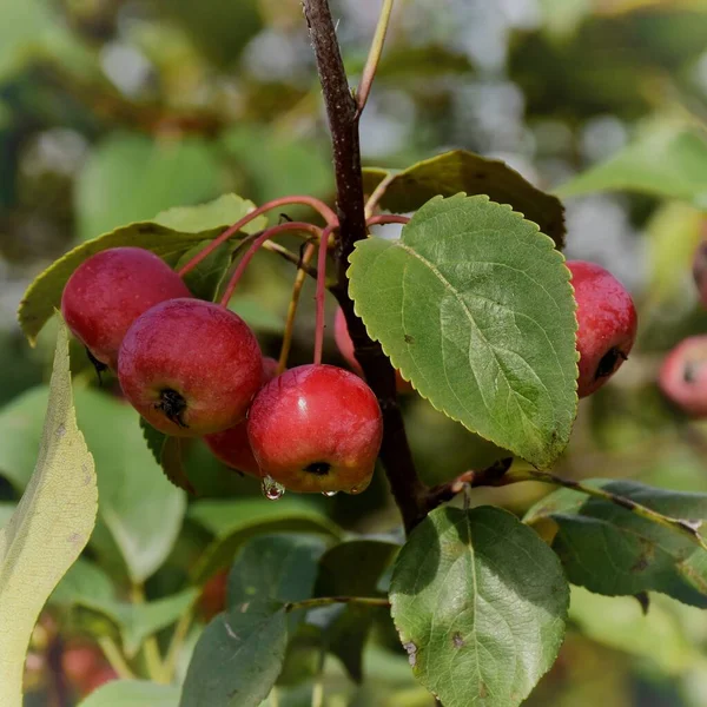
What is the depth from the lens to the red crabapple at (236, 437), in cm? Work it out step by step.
Edges: (266, 356), (246, 475)
Physical span parallel to the image plane ≈ 2.3 cm
Span in pixels = √((266 − 246)² + (475 − 356)²) = 121 px
Focal length ≈ 2070 px
Depth = focal length × physical span ÷ span in pixels = 2070 × 2.3 ÷ 121 = 39.3 cm
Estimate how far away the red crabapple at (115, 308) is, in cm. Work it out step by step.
Edges: (77, 339), (160, 257)
Physical span parallel to the image plane ≈ 2.1 cm
Span in pixels = √((160 − 77)² + (339 − 257)²) = 117 px
Depth = focal length × physical span ÷ span in pixels = 2070 × 2.1 ÷ 117 = 37.2 cm
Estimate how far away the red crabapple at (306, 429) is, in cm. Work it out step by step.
Edges: (247, 429), (382, 429)
Physical span parallel to the image plane ≈ 2.4 cm
Span in pixels = 382 − 247 = 135 px
Depth = focal length × physical span ÷ span in pixels = 2070 × 2.4 ÷ 135 = 36.8 cm
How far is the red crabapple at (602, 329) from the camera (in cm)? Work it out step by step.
Edges: (578, 260), (589, 396)
Physical span parallel to the image plane ≈ 2.5 cm
Span in pixels = √((589 − 578)² + (396 − 260)²) = 136 px
Depth = focal length × physical span ÷ span in pixels = 2070 × 2.5 ÷ 136 = 38.1 cm
